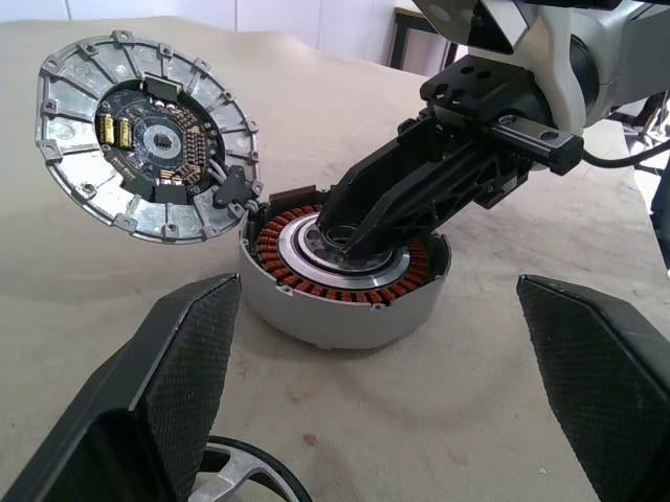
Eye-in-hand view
distance from camera to the point at column 25, row 409, in m? Use a full sentence.
The camera is separated from the point at column 25, row 409 by 0.124 m.
What is the depth value of the lid at column 148, row 135, in m? Use a full sentence.
The distance between the lens and the lid at column 148, row 135 is 0.157 m.
Who's closer to the camera, the point at column 353, row 373 or the point at column 611, row 186? Use a full sentence.
Between the point at column 353, row 373 and the point at column 611, row 186, the one closer to the camera is the point at column 353, row 373.
